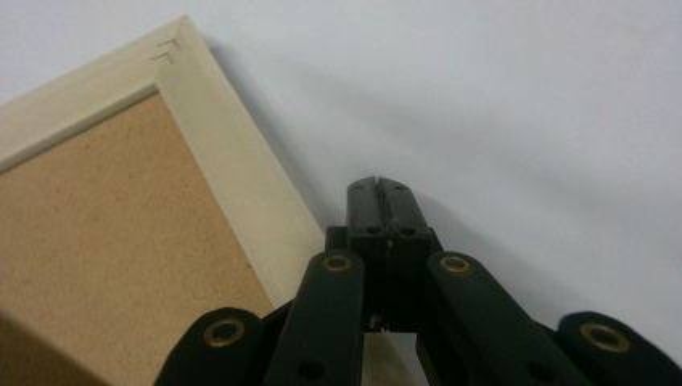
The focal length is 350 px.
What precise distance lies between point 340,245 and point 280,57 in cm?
10.2

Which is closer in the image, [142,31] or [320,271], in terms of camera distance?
[320,271]

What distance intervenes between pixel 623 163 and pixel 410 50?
0.302 ft

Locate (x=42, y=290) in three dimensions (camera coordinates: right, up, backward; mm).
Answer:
(-92, -30, -107)

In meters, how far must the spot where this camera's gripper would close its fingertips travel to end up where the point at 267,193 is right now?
0.033

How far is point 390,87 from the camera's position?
144 mm

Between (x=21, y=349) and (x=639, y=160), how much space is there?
0.211m

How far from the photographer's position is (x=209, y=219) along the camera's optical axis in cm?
11.5

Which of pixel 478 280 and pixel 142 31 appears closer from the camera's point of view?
pixel 478 280

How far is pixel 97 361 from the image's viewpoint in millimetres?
97

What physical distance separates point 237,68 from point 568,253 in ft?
0.481

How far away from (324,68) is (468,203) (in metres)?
0.081

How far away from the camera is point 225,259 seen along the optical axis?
10.8cm

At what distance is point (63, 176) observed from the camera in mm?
127

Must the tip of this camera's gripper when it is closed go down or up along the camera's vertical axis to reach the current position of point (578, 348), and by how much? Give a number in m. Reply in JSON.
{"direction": "down", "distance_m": 0.018}

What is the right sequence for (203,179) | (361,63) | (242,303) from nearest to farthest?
(242,303)
(203,179)
(361,63)

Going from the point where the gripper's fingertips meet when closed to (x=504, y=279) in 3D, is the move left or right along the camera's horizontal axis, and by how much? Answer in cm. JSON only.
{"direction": "right", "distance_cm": 4.6}

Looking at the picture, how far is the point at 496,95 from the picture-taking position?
140 millimetres

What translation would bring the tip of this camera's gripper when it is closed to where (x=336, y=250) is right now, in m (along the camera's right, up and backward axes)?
(-0.010, -0.006, 0.036)

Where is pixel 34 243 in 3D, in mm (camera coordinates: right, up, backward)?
(-101, -17, -115)

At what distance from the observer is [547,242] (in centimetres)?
11.9

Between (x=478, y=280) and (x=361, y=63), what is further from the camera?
(x=361, y=63)

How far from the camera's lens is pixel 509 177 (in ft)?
0.420

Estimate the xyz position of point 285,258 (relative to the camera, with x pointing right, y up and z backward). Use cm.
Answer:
(-1.6, -1.9, -10.3)

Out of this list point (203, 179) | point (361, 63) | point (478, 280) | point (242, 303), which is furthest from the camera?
point (361, 63)

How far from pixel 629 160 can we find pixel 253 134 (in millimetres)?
139

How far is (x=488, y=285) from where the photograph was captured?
0.065 m
